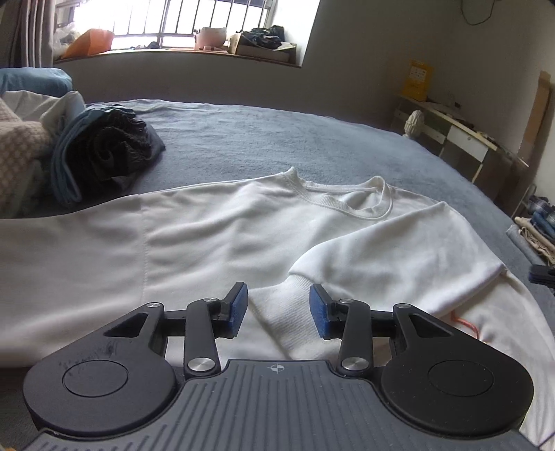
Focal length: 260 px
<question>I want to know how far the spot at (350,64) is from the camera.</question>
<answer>The range from the camera to the spot at (350,64) is 1315mm.</answer>
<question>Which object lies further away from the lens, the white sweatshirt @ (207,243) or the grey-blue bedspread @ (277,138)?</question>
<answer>As for the white sweatshirt @ (207,243) and the grey-blue bedspread @ (277,138), the farther away is the grey-blue bedspread.</answer>
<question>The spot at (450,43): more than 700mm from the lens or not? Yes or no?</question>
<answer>Yes.</answer>
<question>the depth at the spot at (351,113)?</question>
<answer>The spot at (351,113) has a depth from the camera of 1526mm.</answer>
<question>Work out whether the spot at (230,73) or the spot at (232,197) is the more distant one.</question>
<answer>In terms of distance to the camera, between the spot at (230,73) and the spot at (232,197) the larger belongs to the spot at (230,73).</answer>
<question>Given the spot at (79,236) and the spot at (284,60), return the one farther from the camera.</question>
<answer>When the spot at (79,236) and the spot at (284,60) are compared by camera distance, the farther is the spot at (284,60).</answer>
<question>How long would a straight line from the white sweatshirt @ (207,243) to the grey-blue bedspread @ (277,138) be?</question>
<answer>The segment joining the white sweatshirt @ (207,243) and the grey-blue bedspread @ (277,138) has a length of 359mm.</answer>
